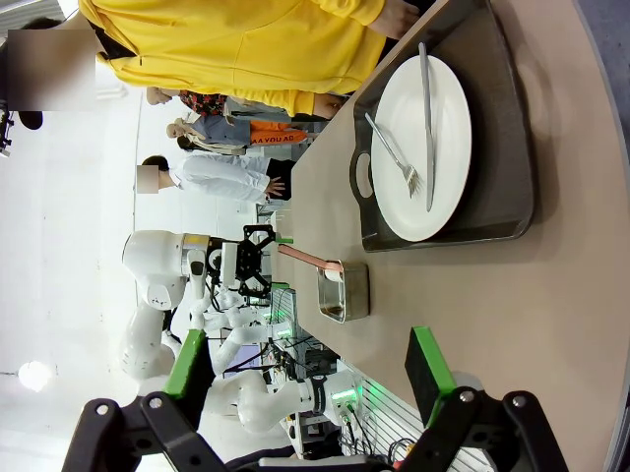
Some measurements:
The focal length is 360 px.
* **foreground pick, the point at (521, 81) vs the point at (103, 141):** point at (521, 81)
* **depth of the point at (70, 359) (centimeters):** 361.9
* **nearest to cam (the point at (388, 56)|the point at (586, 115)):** point at (586, 115)
